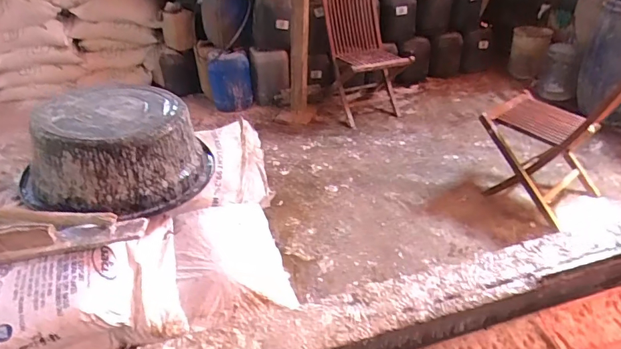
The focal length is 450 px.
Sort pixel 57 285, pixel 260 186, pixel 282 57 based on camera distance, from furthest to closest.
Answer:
pixel 282 57
pixel 260 186
pixel 57 285

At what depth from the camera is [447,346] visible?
148.0cm

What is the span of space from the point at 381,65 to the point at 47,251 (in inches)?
75.53

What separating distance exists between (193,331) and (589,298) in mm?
1374

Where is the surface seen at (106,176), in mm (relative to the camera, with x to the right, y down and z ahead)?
(-648, 5, 1420)

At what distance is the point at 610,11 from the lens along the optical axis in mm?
2222

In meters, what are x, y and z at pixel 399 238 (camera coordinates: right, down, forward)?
(0.414, 0.296, 2.072)

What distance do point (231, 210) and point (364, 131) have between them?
1.344 m

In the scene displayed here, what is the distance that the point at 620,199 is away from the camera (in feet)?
7.098

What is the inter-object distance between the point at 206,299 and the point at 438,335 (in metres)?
0.761

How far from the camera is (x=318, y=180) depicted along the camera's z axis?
2485mm

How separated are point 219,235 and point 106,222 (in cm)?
44.8

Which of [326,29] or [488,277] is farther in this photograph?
[326,29]

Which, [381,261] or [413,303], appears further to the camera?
[381,261]

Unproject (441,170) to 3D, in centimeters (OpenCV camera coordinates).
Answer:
(73.2, -2.0, 248.6)

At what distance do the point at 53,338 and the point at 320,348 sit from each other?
2.355 feet

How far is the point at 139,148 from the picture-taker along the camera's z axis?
4.645 ft

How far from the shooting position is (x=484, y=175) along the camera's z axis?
2429 millimetres

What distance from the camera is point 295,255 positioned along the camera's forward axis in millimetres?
2025

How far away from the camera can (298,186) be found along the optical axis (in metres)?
2.450

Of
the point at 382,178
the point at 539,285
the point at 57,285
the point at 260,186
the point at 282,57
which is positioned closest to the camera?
the point at 57,285

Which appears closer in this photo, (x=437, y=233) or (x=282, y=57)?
(x=437, y=233)

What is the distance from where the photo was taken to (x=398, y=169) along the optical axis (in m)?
2.540
